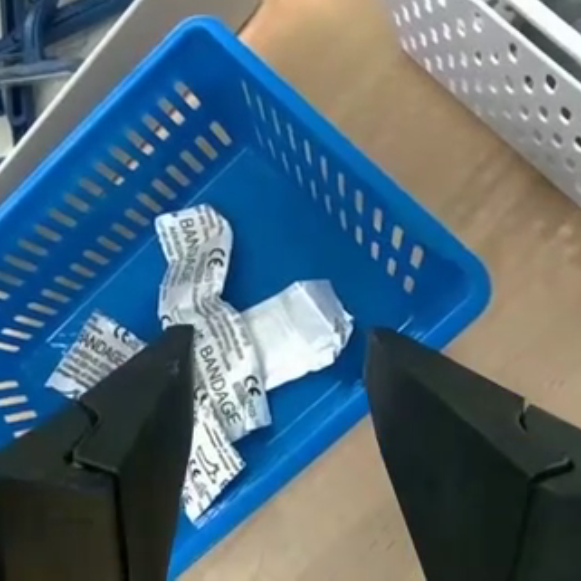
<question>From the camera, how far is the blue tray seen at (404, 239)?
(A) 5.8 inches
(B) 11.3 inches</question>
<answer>A</answer>
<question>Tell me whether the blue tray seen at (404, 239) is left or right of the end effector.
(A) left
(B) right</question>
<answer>B</answer>
